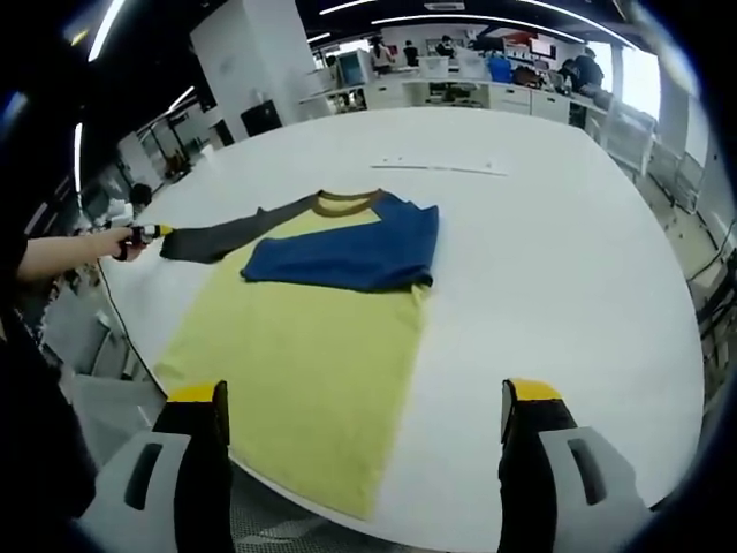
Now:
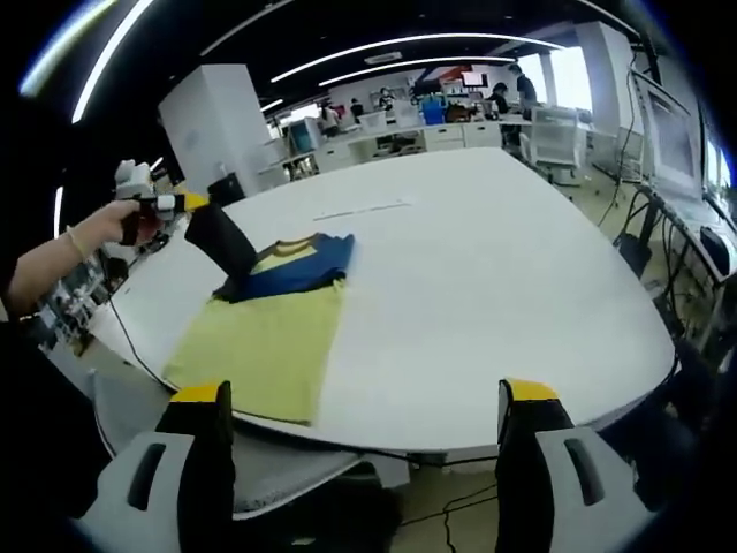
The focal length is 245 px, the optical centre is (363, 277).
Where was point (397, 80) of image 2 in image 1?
[456, 31]
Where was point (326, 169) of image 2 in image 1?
[375, 106]
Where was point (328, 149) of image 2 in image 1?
[380, 85]
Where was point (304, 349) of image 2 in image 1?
[362, 404]
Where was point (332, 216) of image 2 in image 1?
[397, 166]
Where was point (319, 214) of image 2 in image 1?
[379, 162]
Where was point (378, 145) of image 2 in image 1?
[431, 91]
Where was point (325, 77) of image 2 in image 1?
[378, 16]
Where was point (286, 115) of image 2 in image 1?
[333, 49]
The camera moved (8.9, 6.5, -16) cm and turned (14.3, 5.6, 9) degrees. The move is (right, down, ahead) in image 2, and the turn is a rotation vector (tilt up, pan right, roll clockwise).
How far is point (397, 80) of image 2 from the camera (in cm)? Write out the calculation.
Same point in image 1: (456, 31)
Lens distortion: too large to triangulate
Depth: about 474.4 cm
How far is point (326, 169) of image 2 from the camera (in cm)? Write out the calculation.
Same point in image 1: (375, 106)
Lens distortion: too large to triangulate
Depth: about 244.8 cm
